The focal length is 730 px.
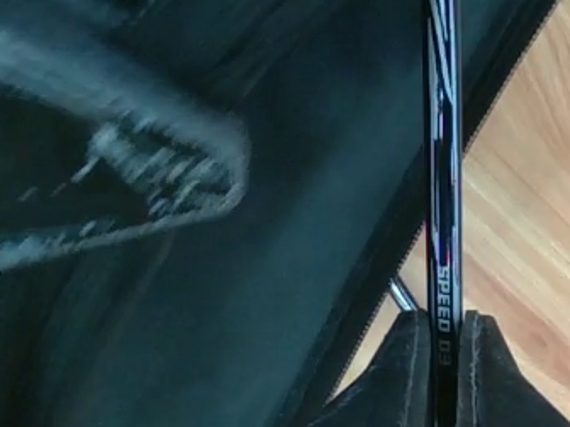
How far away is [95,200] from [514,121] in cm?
20.1

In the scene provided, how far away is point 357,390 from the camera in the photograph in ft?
0.33

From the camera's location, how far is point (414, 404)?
94 millimetres

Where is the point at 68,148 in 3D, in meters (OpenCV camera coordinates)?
(-0.022, -0.007, 0.083)

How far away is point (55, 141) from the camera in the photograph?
81mm

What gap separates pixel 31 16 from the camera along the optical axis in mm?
76

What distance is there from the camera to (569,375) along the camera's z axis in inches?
10.89

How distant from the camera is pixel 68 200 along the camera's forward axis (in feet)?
0.29

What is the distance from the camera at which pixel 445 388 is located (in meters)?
0.11

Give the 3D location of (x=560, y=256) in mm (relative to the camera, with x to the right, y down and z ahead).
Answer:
(107, 17, 267)

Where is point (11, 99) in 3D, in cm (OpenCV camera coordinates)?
(-2.5, -1.1, 7.6)

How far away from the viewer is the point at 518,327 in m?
0.27

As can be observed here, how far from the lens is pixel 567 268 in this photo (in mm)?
268
